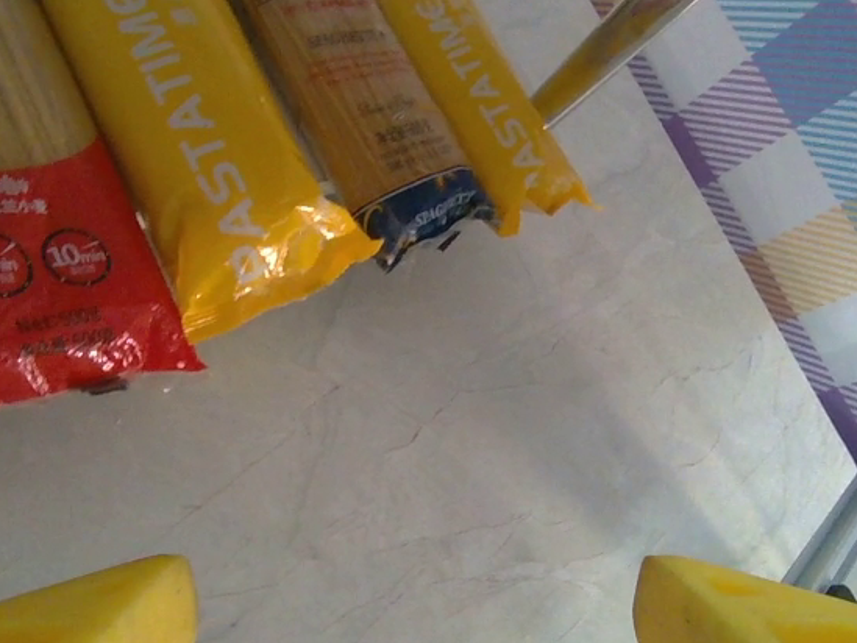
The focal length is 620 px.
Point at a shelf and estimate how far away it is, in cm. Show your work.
Location: (620, 44)
Edges: (602, 22), (632, 56)
Size in the image = √((632 - 602)² + (56 - 22)²) = 45 px
Physical size ≈ 2.5 cm
Distance from the camera = focal length · physical size / size in the image = 620 · 2.5 / 45 = 34.4 cm
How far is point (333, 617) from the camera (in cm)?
29.5
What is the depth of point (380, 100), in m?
0.295
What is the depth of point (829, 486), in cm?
55.9
